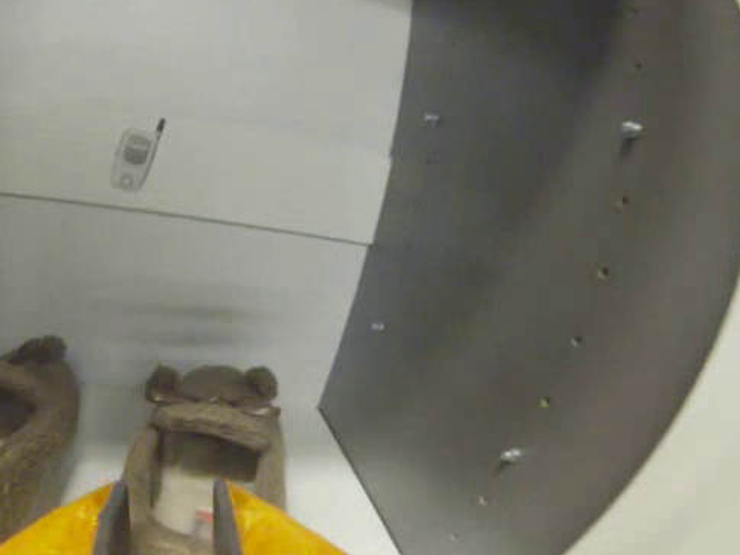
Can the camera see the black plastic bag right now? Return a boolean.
false
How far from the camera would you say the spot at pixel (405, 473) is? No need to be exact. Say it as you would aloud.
twenty-six centimetres
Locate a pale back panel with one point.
(154, 291)
